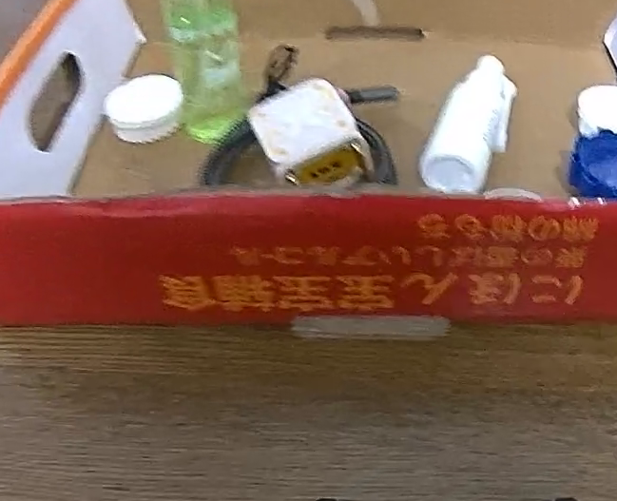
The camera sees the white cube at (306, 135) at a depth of 0.30 meters.
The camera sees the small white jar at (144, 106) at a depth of 0.36 meters.
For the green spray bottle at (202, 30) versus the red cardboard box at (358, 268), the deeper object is the green spray bottle.
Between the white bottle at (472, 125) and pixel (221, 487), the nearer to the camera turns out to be pixel (221, 487).
